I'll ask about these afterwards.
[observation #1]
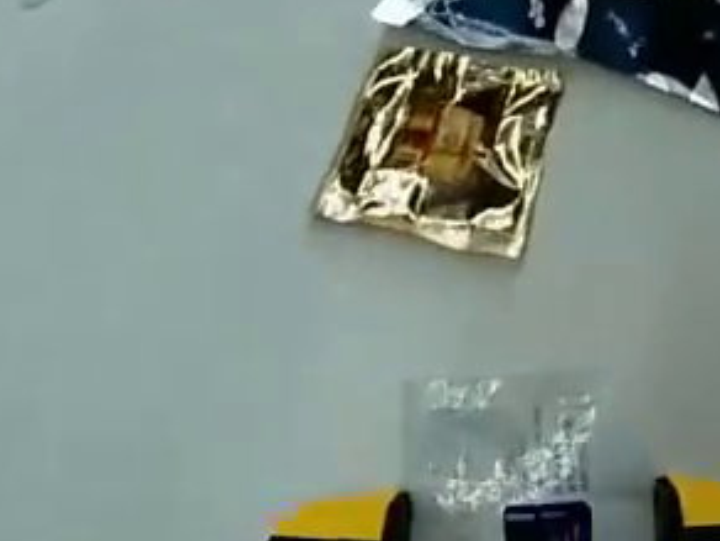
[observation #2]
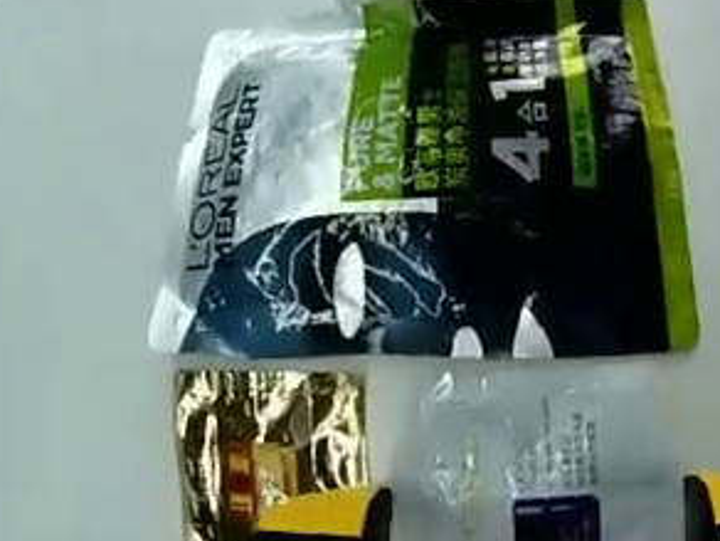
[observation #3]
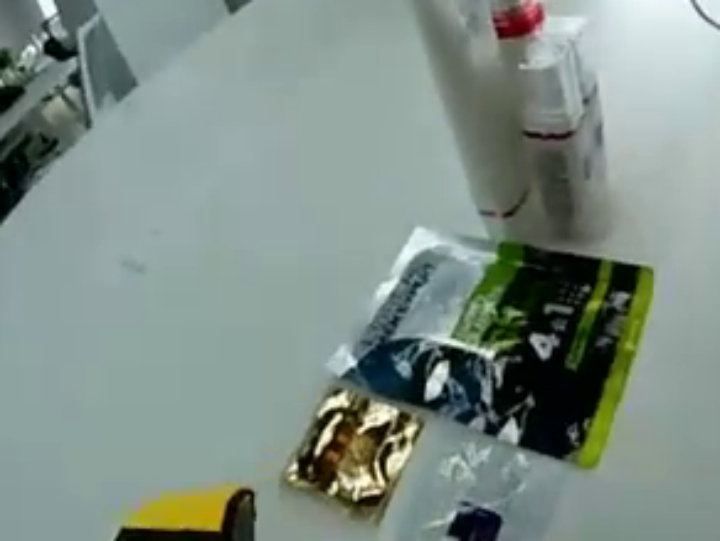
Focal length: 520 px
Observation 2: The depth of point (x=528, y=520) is 11.8 cm.
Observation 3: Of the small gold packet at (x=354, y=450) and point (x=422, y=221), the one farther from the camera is point (x=422, y=221).
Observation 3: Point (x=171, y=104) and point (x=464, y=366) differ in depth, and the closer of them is point (x=464, y=366).
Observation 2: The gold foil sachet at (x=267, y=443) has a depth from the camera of 14.4 cm.
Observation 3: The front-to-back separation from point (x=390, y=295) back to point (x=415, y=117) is 13.2 cm.
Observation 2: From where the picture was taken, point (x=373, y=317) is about 14.1 cm away.
